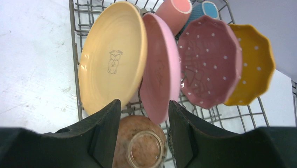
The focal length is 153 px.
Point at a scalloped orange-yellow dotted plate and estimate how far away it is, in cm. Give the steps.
Position in the image: (255, 66)
Opposite edges: (248, 104), (253, 26)
Size in the image = √((253 − 248)² + (104 − 26)²) = 78 px
Actual size ≈ 16.4 cm
Distance from the camera = focal length × actual size / size in the image = 153 × 16.4 / 78 = 32.2 cm
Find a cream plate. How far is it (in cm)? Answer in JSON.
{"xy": [110, 59], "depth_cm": 28.1}
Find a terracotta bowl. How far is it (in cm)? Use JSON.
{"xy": [140, 143], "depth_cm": 26.5}
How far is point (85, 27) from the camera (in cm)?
36.4
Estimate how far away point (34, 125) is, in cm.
28.0
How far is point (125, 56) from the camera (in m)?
0.25
